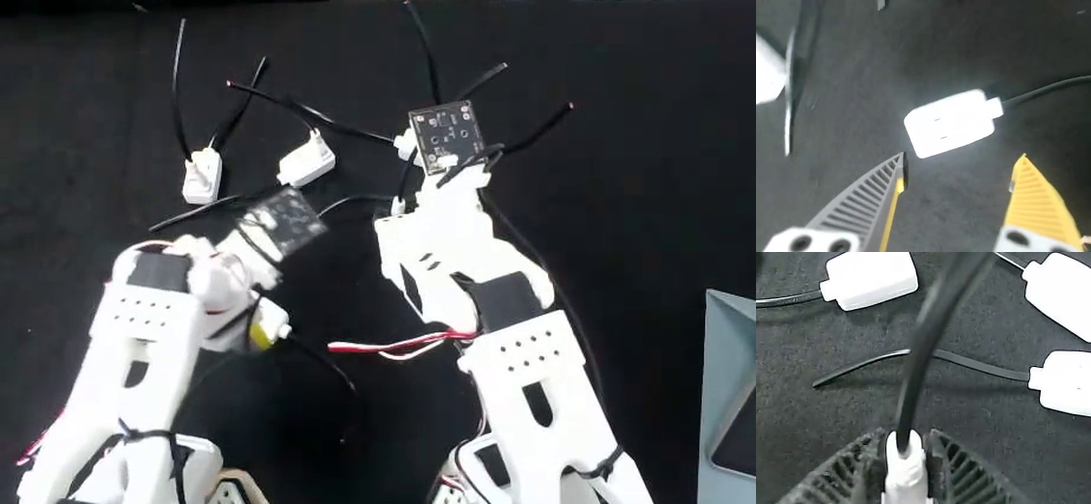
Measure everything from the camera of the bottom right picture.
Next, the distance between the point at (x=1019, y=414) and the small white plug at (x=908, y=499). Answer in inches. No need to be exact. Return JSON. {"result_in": 5}
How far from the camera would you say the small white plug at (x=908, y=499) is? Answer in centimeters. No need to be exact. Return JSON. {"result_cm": 12}
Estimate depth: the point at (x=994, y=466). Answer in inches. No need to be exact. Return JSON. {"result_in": 9}
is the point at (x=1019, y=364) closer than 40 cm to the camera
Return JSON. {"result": true}
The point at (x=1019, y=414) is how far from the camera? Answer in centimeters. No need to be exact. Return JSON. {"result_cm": 24}
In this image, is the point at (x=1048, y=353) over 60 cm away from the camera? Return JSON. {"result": false}
